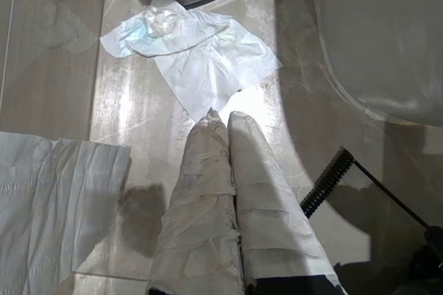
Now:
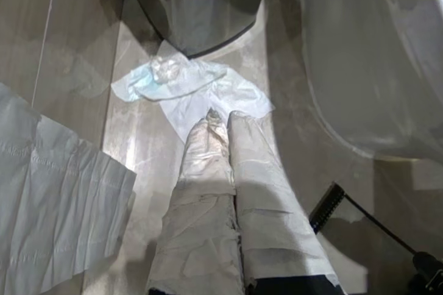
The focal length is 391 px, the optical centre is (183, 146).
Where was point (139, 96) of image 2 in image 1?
[131, 52]
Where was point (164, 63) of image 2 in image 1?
[159, 14]
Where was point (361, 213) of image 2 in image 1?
[369, 180]
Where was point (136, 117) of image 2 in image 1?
[128, 76]
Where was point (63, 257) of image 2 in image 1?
[41, 275]
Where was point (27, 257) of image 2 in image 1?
out of view
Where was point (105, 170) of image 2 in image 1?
[91, 160]
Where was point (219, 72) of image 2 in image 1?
[220, 25]
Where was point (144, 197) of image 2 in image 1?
[140, 163]
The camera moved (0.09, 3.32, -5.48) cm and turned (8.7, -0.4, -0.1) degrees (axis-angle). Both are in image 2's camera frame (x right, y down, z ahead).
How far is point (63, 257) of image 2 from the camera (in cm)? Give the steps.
Match in image 1: (41, 275)
Lens distortion: small
Corrected for the turn = (41, 275) rotated by (-8.7, 0.4, 0.1) degrees = (35, 344)
Shift in y = 344 − 257 = 87 px
Pixels from centre = 344 − 146 = 198 px
Depth = (focal length × move down − pixels from centre × move ahead) ÷ shift = (391 × 3.32 − 198 × (-5.48)) ÷ 87 = (1298.12 − (-1085.04)) ÷ 87 = 2383.16 ÷ 87 = 27.4 cm
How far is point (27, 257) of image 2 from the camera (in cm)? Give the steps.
Match in image 1: out of view, so can't triangulate
Estimated depth ≈ 21.3 cm
